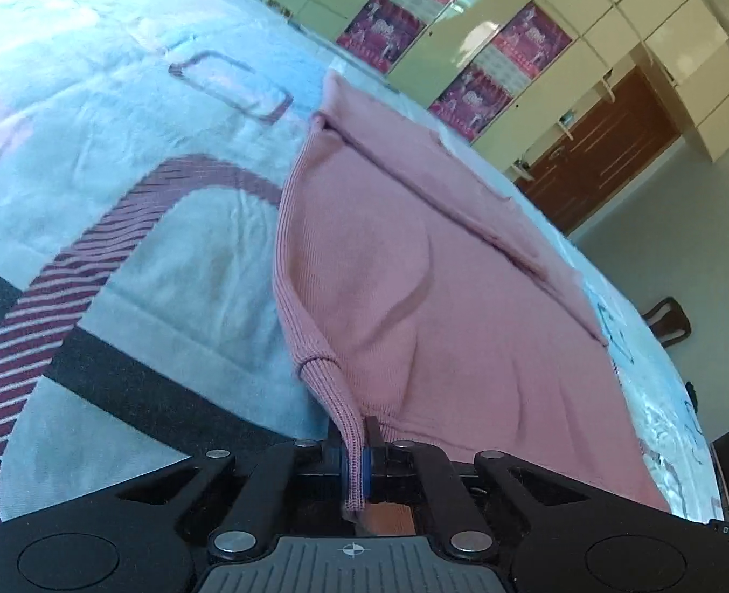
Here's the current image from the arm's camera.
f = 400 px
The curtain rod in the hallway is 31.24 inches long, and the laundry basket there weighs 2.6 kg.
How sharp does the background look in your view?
Somewhat soft and blurry
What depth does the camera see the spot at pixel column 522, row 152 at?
268.9 cm.
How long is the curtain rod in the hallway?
The curtain rod in the hallway is 31.24 inches long.
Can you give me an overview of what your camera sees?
A pink ribbed garment is laid out on a light blue patterned cloth, and part of its edge is between the jaws of my black gripper. Behind it are cream cabinets with pinkish posters or panels, and a brown wooden door. A dark brown chair is partly visible off to the right.
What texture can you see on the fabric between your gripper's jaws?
It has fine ribbed lines running along it.
